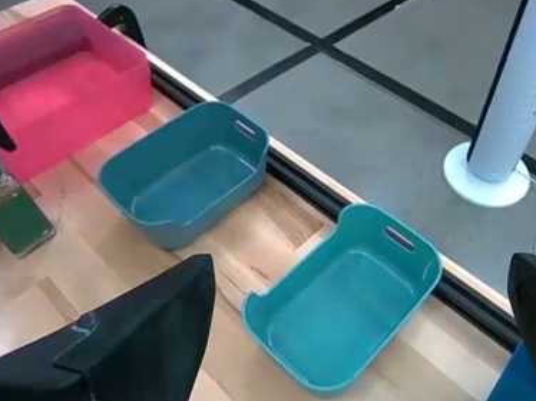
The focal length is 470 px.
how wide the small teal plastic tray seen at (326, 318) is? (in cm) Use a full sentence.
The span of the small teal plastic tray seen at (326, 318) from edge to edge is 10.0 centimetres.
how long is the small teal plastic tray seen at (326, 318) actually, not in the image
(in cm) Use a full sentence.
A ruler laid along the small teal plastic tray seen at (326, 318) would read about 15.9 centimetres.
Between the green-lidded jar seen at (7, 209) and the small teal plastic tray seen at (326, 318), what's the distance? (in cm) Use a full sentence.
As the crow flies, the green-lidded jar seen at (7, 209) to the small teal plastic tray seen at (326, 318) is 29.7 centimetres.
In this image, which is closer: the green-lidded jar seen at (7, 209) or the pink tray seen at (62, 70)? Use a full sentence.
Of the green-lidded jar seen at (7, 209) and the pink tray seen at (62, 70), the camera is closer to the green-lidded jar.
